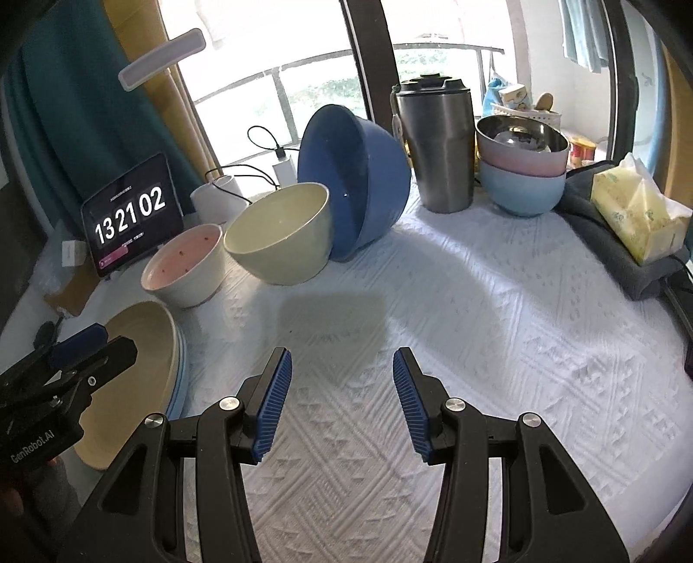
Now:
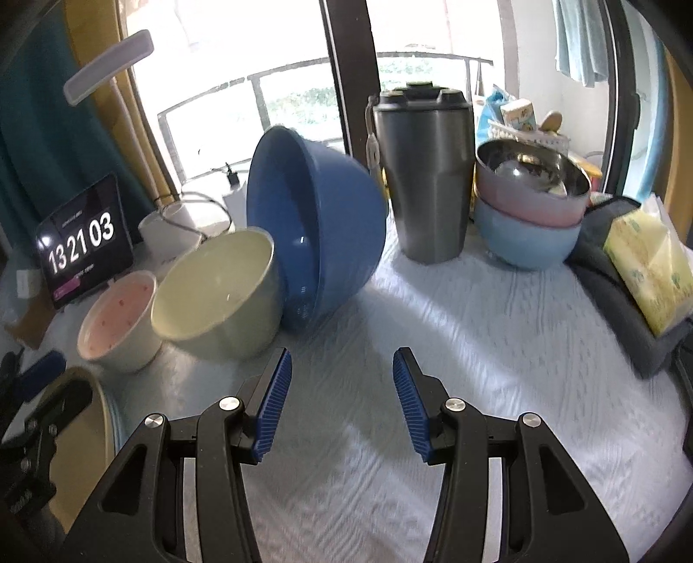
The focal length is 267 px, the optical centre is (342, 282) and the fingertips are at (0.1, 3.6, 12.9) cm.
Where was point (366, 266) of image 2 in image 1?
[395, 210]
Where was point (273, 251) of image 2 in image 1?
[328, 196]
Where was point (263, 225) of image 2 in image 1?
[316, 180]
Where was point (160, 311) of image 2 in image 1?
[231, 242]
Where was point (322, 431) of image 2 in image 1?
[368, 322]
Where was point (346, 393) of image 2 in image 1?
[387, 296]
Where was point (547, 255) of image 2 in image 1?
[539, 201]
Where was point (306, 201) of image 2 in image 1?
[352, 160]
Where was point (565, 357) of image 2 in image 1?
[558, 275]
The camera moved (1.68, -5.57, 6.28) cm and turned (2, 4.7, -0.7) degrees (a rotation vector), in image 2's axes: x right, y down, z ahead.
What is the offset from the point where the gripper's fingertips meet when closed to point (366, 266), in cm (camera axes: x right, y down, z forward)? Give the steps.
Match in image 1: (395, 210)
Lens distortion: too large to triangulate
Estimated depth ≈ 17.6 cm
Right of the camera = (x − centre x) × depth / focal length = (366 − 342) × 17.6 / 267 = 1.6 cm
Down from the camera = (y − centre y) × depth / focal length = (266 − 282) × 17.6 / 267 = -1.1 cm
Offset = (right, down, depth) − fingertips = (1.6, -1.1, 17.6) − (0.1, 3.6, 12.9) = (1.5, -4.7, 4.7) cm
Between the fingers? no
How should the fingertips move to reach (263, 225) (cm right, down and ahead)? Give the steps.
Match in image 1: (316, 180)
Lens distortion: too large to triangulate
Estimated depth ≈ 26.1 cm
Right of the camera ≈ -8.1 cm
Down from the camera ≈ -5.9 cm
Offset = (right, down, depth) − fingertips = (-8.1, -5.9, 26.1) − (0.1, 3.6, 12.9) = (-8.2, -9.5, 13.2) cm
Between the fingers? no
